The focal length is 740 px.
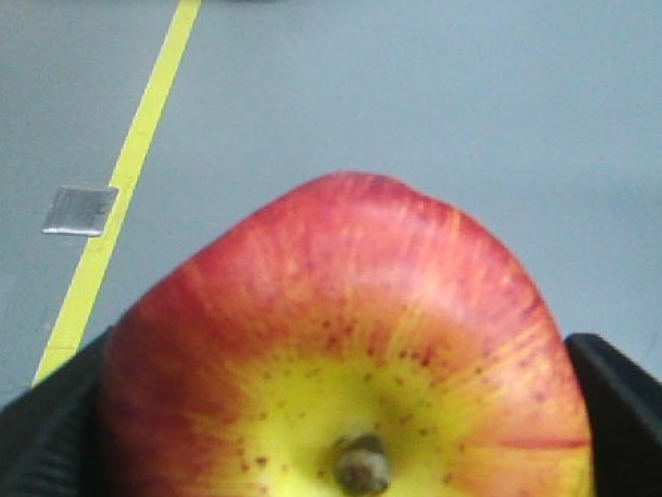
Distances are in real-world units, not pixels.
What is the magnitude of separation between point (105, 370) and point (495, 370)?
0.176 feet

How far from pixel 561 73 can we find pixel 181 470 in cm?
158.7

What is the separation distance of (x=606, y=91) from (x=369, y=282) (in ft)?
5.09

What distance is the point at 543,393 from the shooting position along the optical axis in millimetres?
99

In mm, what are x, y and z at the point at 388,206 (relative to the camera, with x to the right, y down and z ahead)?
(8, -6, 104)

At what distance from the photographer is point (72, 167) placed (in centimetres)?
150.2

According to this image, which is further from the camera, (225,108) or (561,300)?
(225,108)

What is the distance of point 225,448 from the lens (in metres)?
0.10

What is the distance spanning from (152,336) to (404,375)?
0.111 ft

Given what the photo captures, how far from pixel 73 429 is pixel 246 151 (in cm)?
141.8

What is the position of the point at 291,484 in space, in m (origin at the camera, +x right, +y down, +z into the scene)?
(-0.005, 0.030, 0.098)

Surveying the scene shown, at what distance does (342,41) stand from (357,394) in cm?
164.0

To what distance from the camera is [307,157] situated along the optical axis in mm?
1469

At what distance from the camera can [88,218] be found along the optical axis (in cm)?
142.3

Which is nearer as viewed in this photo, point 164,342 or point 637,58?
point 164,342

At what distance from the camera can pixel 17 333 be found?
129.4 cm

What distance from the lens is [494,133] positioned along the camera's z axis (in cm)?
146.5

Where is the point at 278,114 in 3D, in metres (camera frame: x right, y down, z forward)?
(-0.112, -0.284, 1.543)

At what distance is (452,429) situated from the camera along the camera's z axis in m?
0.10

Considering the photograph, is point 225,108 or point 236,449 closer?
point 236,449

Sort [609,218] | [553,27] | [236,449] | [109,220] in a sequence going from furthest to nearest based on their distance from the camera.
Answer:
1. [553,27]
2. [109,220]
3. [609,218]
4. [236,449]

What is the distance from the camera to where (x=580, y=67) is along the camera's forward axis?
1.55m

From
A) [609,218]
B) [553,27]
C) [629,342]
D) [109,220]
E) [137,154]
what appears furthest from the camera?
[553,27]
